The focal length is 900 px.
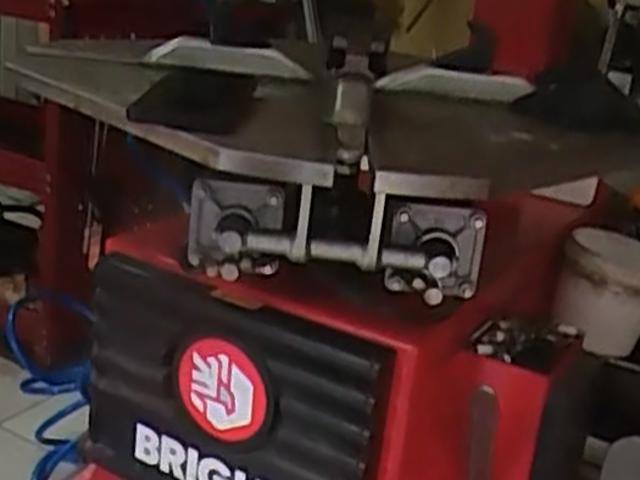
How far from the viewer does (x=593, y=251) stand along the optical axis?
1091 millimetres

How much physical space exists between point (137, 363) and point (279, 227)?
0.780ft

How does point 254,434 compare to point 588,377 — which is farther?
point 588,377

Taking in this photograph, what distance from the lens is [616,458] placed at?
866 mm

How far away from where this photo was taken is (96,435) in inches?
36.06

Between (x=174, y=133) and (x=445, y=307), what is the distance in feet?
0.920

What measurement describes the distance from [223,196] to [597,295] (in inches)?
20.91

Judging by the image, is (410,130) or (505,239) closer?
(410,130)

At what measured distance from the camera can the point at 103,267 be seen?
0.881m

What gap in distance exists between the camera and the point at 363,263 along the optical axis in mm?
733

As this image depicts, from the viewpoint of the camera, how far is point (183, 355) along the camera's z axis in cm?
84.7

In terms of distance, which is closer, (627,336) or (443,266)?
(443,266)

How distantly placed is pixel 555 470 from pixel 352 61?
0.422m

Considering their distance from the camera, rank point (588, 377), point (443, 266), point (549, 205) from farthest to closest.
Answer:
point (549, 205)
point (588, 377)
point (443, 266)

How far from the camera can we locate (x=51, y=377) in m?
1.329

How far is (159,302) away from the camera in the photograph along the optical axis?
851 millimetres

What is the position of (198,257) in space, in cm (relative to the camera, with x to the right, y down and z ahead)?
(-10.5, 1.5, 77.6)

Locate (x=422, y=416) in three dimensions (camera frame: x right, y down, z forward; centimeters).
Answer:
(9.3, 16.0, 82.6)

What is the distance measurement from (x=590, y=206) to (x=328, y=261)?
2.164 ft

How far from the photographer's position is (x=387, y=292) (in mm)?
761

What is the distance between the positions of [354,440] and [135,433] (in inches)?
9.69

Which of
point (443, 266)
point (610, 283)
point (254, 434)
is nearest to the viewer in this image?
point (443, 266)

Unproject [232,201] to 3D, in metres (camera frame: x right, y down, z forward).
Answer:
(-0.072, -0.032, 0.740)
